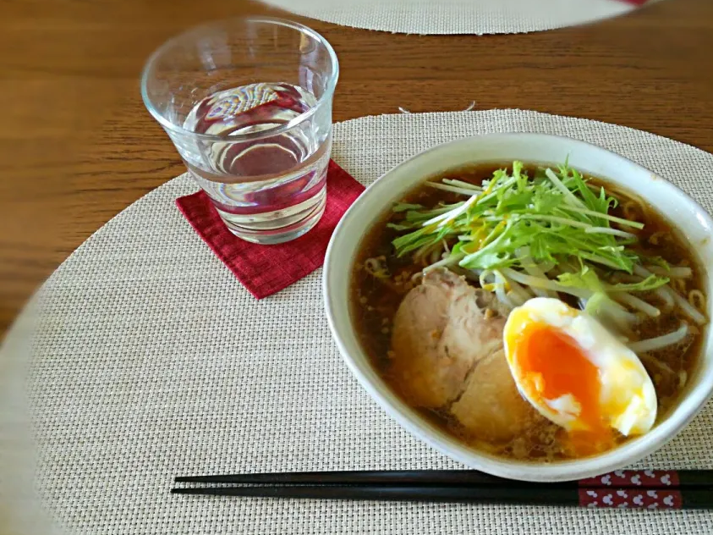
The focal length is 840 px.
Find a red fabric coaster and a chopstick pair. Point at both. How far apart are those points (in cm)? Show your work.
Red fabric coaster: pixel (271, 257), depth ≈ 41.3 cm
Chopstick pair: pixel (476, 487), depth ≈ 33.2 cm
Difference across the image ≈ 13.1 cm
Depth difference = 41.3 - 33.2 = 8.1 cm
Distance = √(difference across the image² + depth difference²) = √(13.1² + 8.1²) = 15.4 cm
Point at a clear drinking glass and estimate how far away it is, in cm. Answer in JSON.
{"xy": [249, 119], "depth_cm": 44.4}
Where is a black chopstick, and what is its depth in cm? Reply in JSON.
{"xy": [485, 496], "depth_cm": 33.0}
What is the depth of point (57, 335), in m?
0.384
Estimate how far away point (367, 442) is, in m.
0.351
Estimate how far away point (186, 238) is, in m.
0.421
